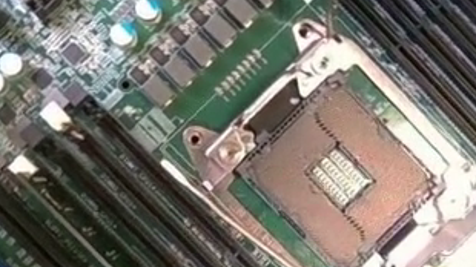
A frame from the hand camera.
1. the depth at the empty processor socket seen at (338, 169)?
A: 124 millimeters
B: 401 millimeters
C: 223 millimeters
C
2. How wide does the empty processor socket seen at (338, 169) measure?
A: 57 millimeters
B: 162 millimeters
C: 96 millimeters
A
3. Give me the depth of the motherboard seen at (154, 54).
A: 221 millimeters
B: 157 millimeters
C: 112 millimeters
D: 311 millimeters
A
